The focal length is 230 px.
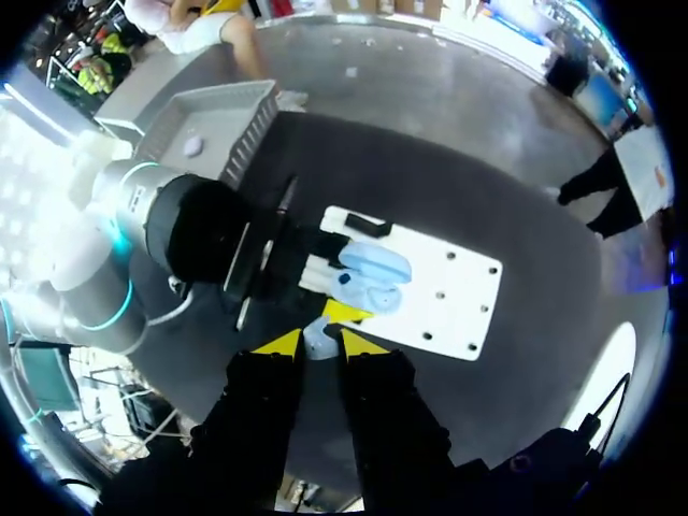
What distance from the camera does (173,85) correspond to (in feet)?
1.808

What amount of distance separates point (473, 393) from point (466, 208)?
30.3 cm

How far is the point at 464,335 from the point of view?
27.3cm

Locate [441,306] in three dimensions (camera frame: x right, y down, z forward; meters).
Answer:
(0.156, 0.079, 0.288)

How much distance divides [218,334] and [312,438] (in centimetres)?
23.2

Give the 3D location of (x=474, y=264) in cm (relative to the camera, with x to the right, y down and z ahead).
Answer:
(21.5, 2.1, 29.1)

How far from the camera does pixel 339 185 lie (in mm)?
350

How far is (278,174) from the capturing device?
369 mm

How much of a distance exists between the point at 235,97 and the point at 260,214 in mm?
402

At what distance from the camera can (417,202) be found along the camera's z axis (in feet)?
1.077

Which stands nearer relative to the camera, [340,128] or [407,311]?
[407,311]

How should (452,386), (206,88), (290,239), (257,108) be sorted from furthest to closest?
(206,88)
(257,108)
(452,386)
(290,239)

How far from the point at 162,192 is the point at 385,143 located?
35.1cm

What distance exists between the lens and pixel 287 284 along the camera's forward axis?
174 mm

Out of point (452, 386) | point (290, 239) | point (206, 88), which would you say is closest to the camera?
point (290, 239)

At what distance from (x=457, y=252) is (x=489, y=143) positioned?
44.4 cm

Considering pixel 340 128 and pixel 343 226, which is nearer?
pixel 343 226

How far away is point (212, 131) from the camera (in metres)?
0.422

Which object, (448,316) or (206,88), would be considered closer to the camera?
(448,316)

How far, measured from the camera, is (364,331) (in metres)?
0.300

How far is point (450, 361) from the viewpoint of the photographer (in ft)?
0.900

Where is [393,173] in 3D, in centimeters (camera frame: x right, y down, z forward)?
(10.2, -12.4, 34.3)

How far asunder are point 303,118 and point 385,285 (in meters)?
0.383
